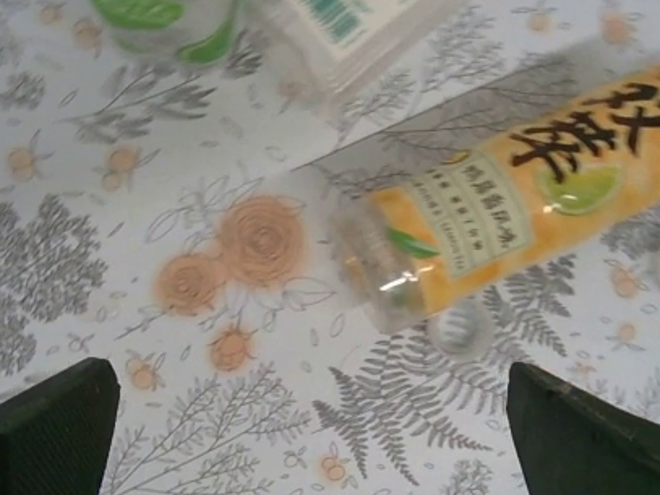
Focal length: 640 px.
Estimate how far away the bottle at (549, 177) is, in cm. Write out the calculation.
True size ≈ 5.8 cm
Endpoints: (524, 123), (579, 242)
Apparent size = √((579 - 524)² + (242 - 123)²) = 131 px
Depth = focal length · true size / apparent size = 640 · 5.8 / 131 = 28.3 cm
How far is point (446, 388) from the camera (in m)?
0.333
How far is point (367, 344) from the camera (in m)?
0.327
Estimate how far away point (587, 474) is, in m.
0.102
